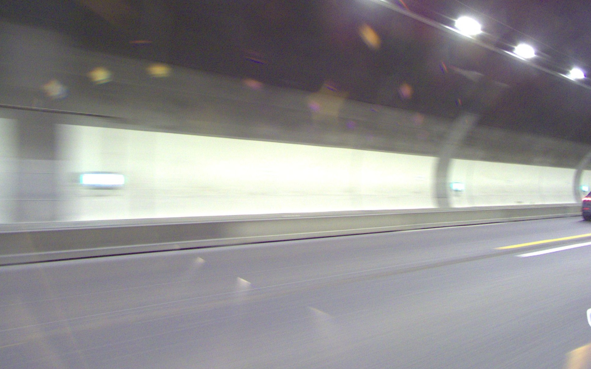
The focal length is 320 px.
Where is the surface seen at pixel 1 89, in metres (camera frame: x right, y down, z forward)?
(-8.17, -2.55, 8.92)

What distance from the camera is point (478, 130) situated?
19946 millimetres

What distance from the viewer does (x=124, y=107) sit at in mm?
10539

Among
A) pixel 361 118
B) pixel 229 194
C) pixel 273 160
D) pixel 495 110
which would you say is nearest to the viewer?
pixel 229 194

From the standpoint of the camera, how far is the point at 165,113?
36.9 ft

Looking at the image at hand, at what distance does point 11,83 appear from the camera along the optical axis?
8.94m

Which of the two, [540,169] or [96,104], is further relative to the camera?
[540,169]

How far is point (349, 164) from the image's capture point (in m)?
16.2

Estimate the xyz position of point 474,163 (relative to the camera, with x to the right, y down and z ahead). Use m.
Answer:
(11.93, -1.34, 21.74)

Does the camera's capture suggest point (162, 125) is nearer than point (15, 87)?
No

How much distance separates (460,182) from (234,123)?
15.9 meters

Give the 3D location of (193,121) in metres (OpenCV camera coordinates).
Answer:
(-3.70, -2.22, 11.78)

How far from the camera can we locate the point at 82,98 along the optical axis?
389 inches

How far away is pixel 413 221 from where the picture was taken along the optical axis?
1065cm

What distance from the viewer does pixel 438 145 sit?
19.2 m

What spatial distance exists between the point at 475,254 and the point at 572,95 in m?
20.1

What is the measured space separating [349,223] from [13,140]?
1014 centimetres

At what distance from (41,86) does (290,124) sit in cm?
843

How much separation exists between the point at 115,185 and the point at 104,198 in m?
0.54

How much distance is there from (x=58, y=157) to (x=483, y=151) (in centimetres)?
2293

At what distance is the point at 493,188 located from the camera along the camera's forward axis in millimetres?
23266

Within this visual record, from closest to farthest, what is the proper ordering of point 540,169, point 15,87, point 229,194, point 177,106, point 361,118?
point 15,87 < point 177,106 < point 229,194 < point 361,118 < point 540,169
